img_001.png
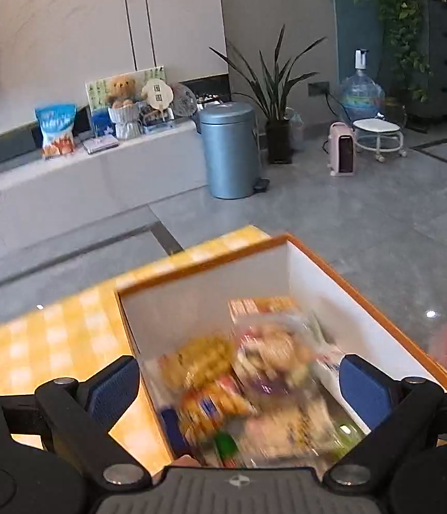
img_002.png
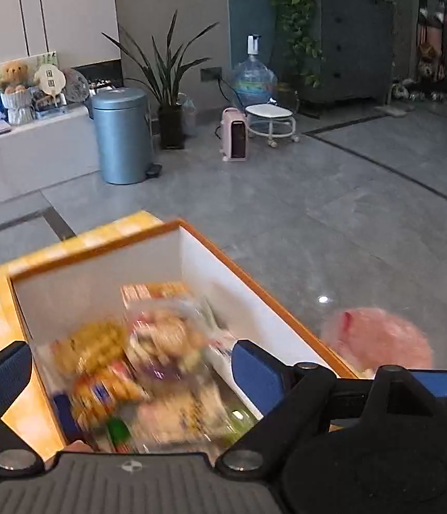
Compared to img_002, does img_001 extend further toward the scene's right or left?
Left

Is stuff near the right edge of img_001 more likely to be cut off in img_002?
No

